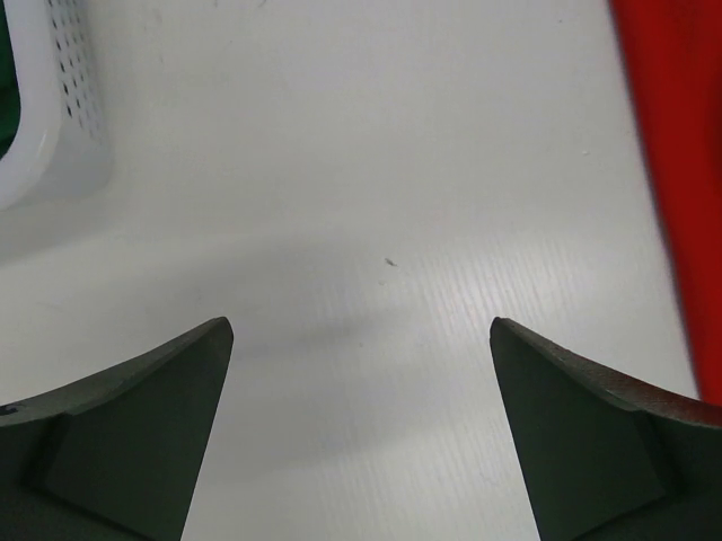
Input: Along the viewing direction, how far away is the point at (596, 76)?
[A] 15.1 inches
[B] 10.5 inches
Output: [B]
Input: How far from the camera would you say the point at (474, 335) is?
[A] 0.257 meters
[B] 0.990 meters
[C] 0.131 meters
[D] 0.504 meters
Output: [A]
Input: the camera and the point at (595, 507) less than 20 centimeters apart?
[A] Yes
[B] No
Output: [A]
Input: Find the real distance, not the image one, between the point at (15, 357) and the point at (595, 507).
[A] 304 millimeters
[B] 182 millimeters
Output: [A]
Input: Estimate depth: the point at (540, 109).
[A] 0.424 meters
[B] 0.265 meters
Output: [B]
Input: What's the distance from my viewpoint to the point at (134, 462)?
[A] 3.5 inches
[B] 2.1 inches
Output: [A]
